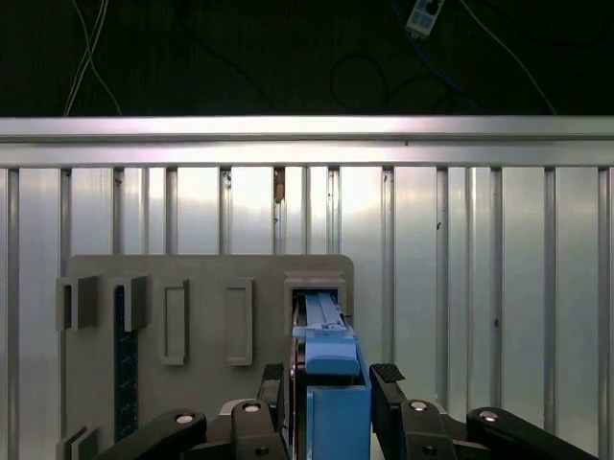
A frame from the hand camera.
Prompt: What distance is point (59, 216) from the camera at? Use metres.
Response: 0.280 metres

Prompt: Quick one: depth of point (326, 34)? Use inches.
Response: 43.8 inches

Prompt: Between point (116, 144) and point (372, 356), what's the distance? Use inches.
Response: 9.7 inches

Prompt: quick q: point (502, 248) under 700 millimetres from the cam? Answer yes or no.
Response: yes

